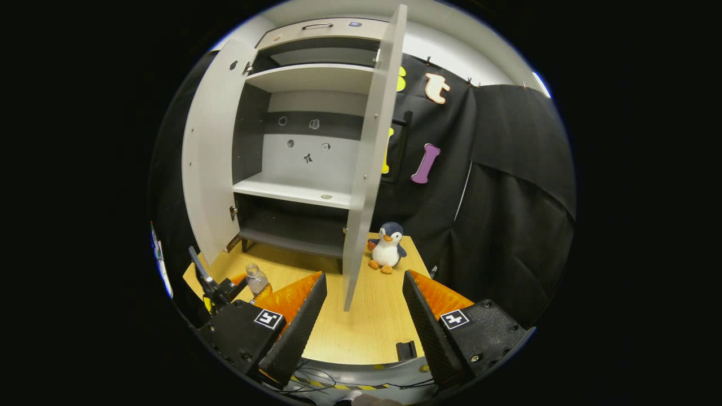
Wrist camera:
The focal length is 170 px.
Looking at this photo, what's the depth of the surface at (497,228)? In cm, please. It's roughly 71 centimetres from the lens.
I want to know how far the surface at (407,337) is from the camera. In cm, please. 37 centimetres, roughly.
Camera distance of the surface at (394,247)? In cm, please. Maybe 64 centimetres.
